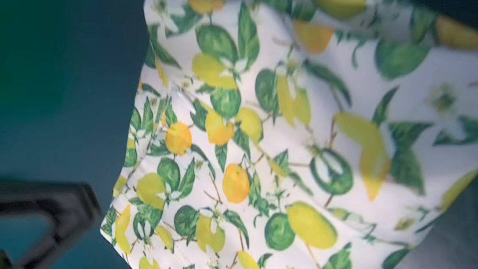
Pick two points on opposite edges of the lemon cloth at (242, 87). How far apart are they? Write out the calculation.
Real span ≈ 17.4 cm
Opposite edges: (144, 4), (422, 238)
Apparent span = sqrt((422 - 144)^2 + (238 - 4)^2) = 363 px
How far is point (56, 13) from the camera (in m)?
0.279
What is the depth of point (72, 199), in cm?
10.6
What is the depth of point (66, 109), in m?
0.303
